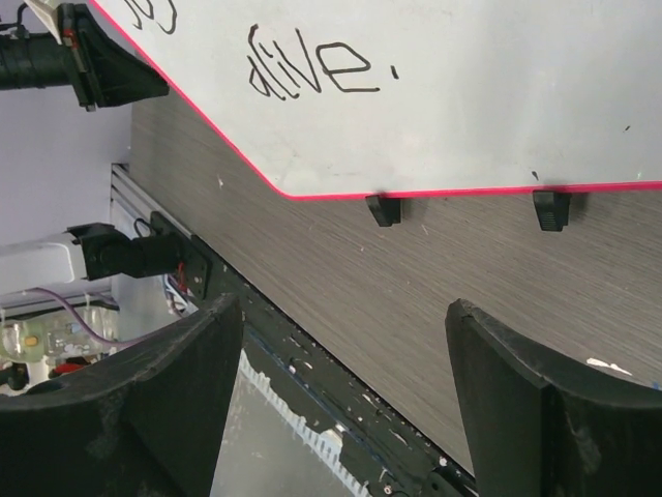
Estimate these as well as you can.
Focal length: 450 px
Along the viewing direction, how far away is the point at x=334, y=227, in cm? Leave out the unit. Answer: 46.0
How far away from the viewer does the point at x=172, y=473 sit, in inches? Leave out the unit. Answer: 3.7
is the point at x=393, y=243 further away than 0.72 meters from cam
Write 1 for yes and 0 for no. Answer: 0
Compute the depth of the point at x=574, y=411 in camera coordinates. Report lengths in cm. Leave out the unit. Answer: 6.4
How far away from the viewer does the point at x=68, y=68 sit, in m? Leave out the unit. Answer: 0.501
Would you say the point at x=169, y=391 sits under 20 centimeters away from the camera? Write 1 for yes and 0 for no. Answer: 1
